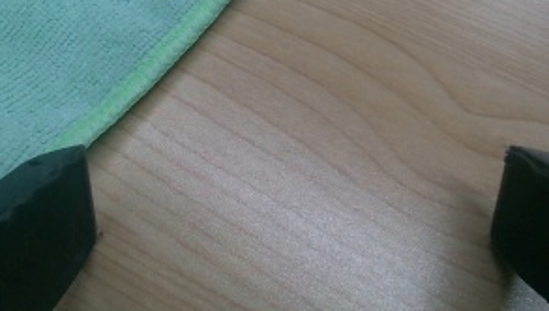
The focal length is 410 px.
**Question:** Tell me the distance from the viewpoint to pixel <137, 62>.
**Answer:** about 114 mm

**Question:** Tell me the distance from the viewpoint to pixel <388, 87>.
**Answer:** about 116 mm

**Question:** Tell me the distance from the viewpoint to pixel <94, 298>.
**Answer:** about 90 mm

**Question:** Tell me the distance from the viewpoint to pixel <237, 216>.
**Answer:** about 99 mm

**Question:** Tell me the distance from the viewpoint to pixel <424, 38>.
**Answer:** about 123 mm

